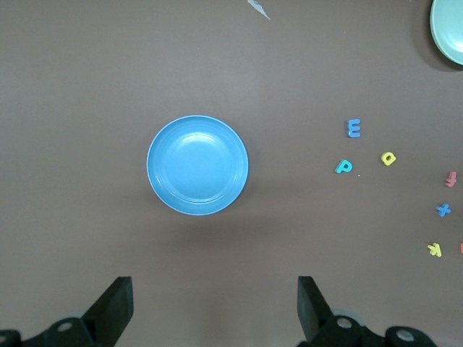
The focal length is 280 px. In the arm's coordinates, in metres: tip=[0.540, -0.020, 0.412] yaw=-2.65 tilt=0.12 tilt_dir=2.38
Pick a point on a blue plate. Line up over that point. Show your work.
Blue plate: at (197, 160)
Where the gripper would land: (220, 166)
Error right in the picture ≈ -0.048 m
Error up in the picture ≈ 0.013 m
Picture right, in the arm's axes = (cos(yaw), sin(yaw)) = (cos(-2.65), sin(-2.65)) = (-0.882, -0.472)
Picture up, in the arm's axes = (-sin(yaw), cos(yaw)) = (0.472, -0.882)
Move = error right × picture right + error up × picture up = -0.048 × (-0.882, -0.472) + 0.013 × (0.472, -0.882) = (0.048, 0.011) m
New position = tip + move = (0.540, -0.020) + (0.048, 0.011) = (0.588, -0.009) m
Length of the move = √(0.048² + 0.011²) = 0.049 m
Lined up before the move (within 0.02 m)? 0.049 ≥ 0.02, so no
